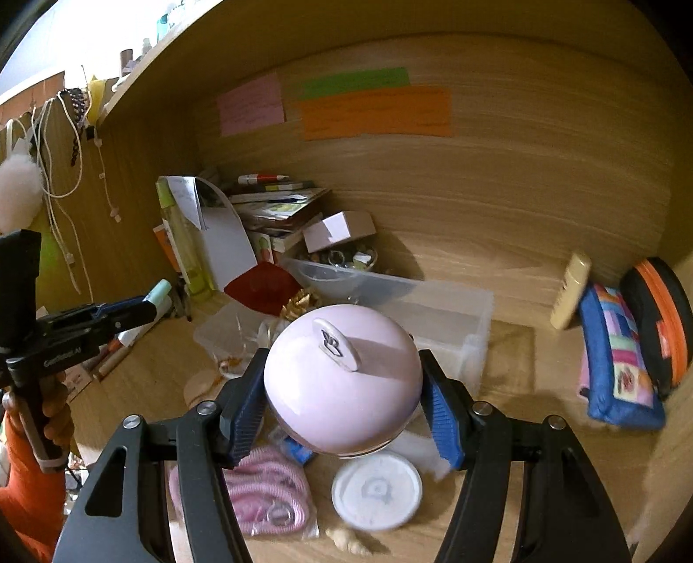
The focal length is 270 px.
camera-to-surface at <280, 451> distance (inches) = 7
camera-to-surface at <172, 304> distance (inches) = 16
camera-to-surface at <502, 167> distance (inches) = 10
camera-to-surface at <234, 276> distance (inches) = 16
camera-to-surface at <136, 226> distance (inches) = 14
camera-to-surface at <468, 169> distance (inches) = 11
